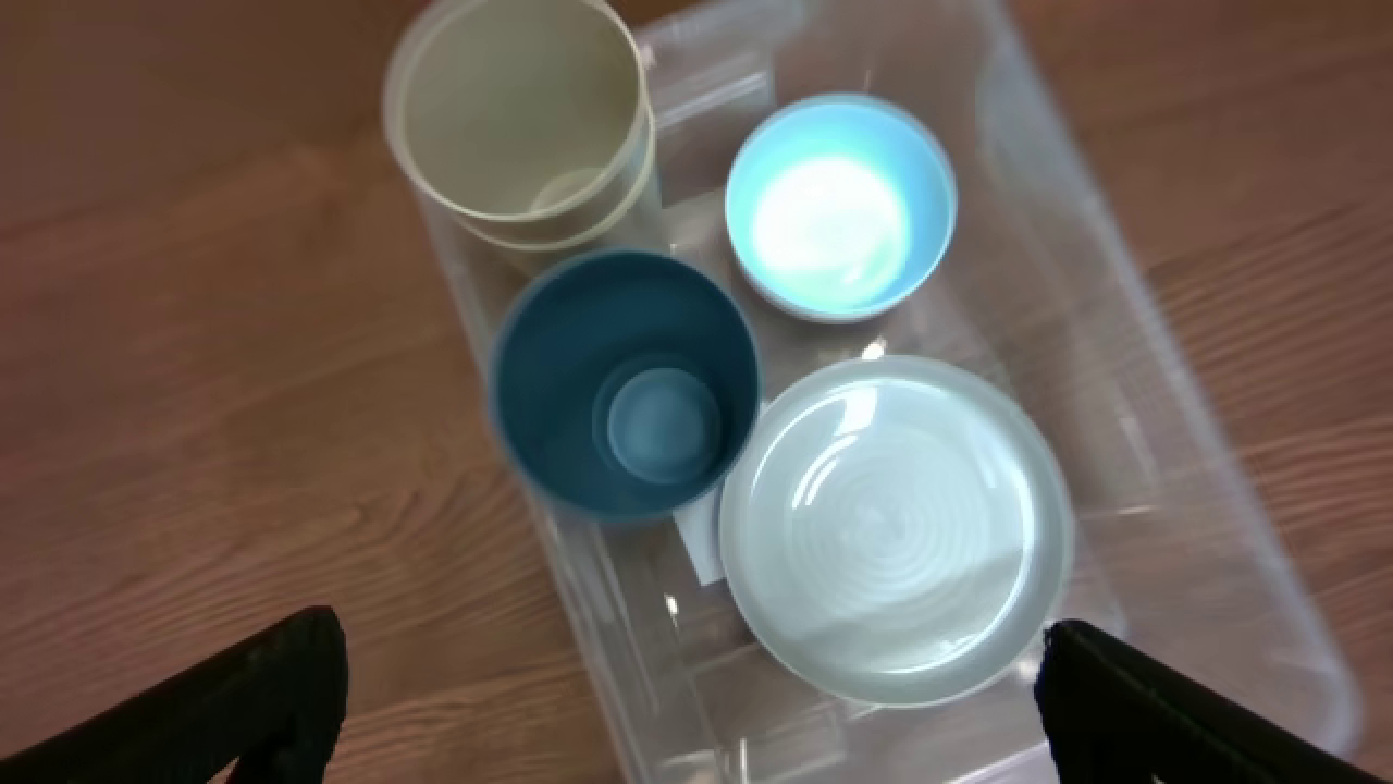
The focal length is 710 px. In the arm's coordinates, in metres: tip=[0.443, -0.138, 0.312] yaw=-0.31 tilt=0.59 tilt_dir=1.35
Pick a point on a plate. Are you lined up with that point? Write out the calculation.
Plate: at (893, 534)
Spot straight below the gripper: (728, 525)
Error right in the image ≈ 0.094 m
Error up in the image ≈ -0.005 m
Image right, in the arm's axes = (cos(yaw), sin(yaw)) = (cos(-0.31), sin(-0.31)) = (0.952, -0.305)
Image up, in the arm's axes = (-sin(yaw), cos(yaw)) = (0.305, 0.952)
Move = error right × image right + error up × image up = 0.094 × (0.952, -0.305) + (-0.005) × (0.305, 0.952) = (0.088, -0.033) m
Goal = tip + move = (0.443, -0.138) + (0.088, -0.033) = (0.531, -0.171) m
Length of the move = √(0.088² + (-0.033)²) = 0.094 m
Lined up (within 0.02 m)? 0.094 ≥ 0.02, so no
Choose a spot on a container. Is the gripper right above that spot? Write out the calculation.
Container: at (1219, 501)
Spot straight below the gripper: (728, 525)
Error right in the image ≈ 0.285 m
Error up in the image ≈ 0.016 m
Image right, in the arm's axes = (cos(yaw), sin(yaw)) = (cos(-0.31), sin(-0.31)) = (0.952, -0.305)
Image up, in the arm's axes = (-sin(yaw), cos(yaw)) = (0.305, 0.952)
Move = error right × image right + error up × image up = 0.285 × (0.952, -0.305) + 0.016 × (0.305, 0.952) = (0.276, -0.072) m
Goal = tip + move = (0.443, -0.138) + (0.276, -0.072) = (0.719, -0.210) m
Length of the move = √(0.276² + (-0.072)²) = 0.285 m
Lined up (within 0.02 m)? 0.285 ≥ 0.02, so no
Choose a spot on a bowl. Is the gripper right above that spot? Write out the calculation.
Bowl: at (839, 201)
Spot straight below the gripper: (728, 525)
Error right in the image ≈ 0.062 m
Error up in the image ≈ 0.183 m
Image right, in the arm's axes = (cos(yaw), sin(yaw)) = (cos(-0.31), sin(-0.31)) = (0.952, -0.305)
Image up, in the arm's axes = (-sin(yaw), cos(yaw)) = (0.305, 0.952)
Move = error right × image right + error up × image up = 0.062 × (0.952, -0.305) + 0.183 × (0.305, 0.952) = (0.115, 0.155) m
Goal = tip + move = (0.443, -0.138) + (0.115, 0.155) = (0.558, 0.017) m
Length of the move = √(0.115² + 0.155²) = 0.193 m
Lined up (within 0.02 m)? 0.193 ≥ 0.02, so no
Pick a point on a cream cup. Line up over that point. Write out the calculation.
Cream cup: at (523, 109)
Spot straight below the gripper: (728, 525)
Error right in the image ≈ -0.090 m
Error up in the image ≈ 0.184 m
Image right, in the arm's axes = (cos(yaw), sin(yaw)) = (cos(-0.31), sin(-0.31)) = (0.952, -0.305)
Image up, in the arm's axes = (-sin(yaw), cos(yaw)) = (0.305, 0.952)
Move = error right × image right + error up × image up = -0.090 × (0.952, -0.305) + 0.184 × (0.305, 0.952) = (-0.030, 0.203) m
Goal = tip + move = (0.443, -0.138) + (-0.030, 0.203) = (0.413, 0.065) m
Length of the move = √((-0.030)² + 0.203²) = 0.205 m
Already lined up (within 0.02 m)? 0.205 ≥ 0.02, so no
